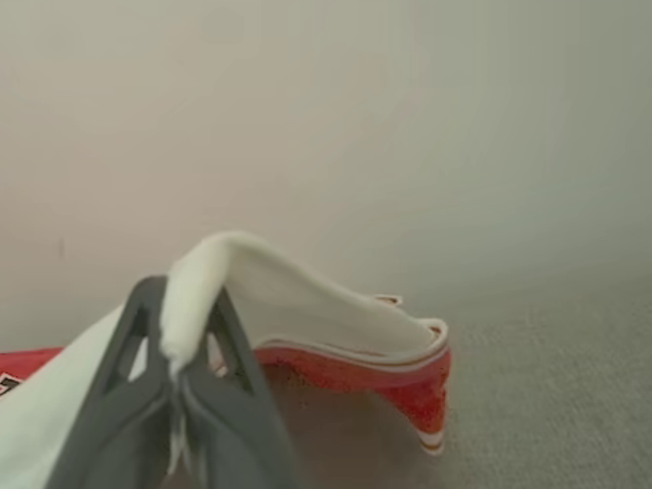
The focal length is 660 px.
1. From where this photo was taken, how far away is the surface at (260, 204)?
46.2 cm
2. How far into the scene is the surface at (200, 31), counting from the camera?
39.3 cm
3. How far back from the lens is the surface at (206, 51)?
40.0 cm
4. How far away from the viewer does the surface at (506, 254) sit?
49.8 cm
5. Tell which is farther away: the surface at (569, 380) or the surface at (65, 77).
The surface at (65, 77)
6. From the camera's point of view, is the surface at (446, 247) more than 30 cm away? Write 1 for yes and 0 for no.
1
7. How far from the surface at (65, 77) is the surface at (446, 247)?
28.7 cm
8. What distance separates the surface at (506, 254) from the surface at (200, 31)?
26.4 cm
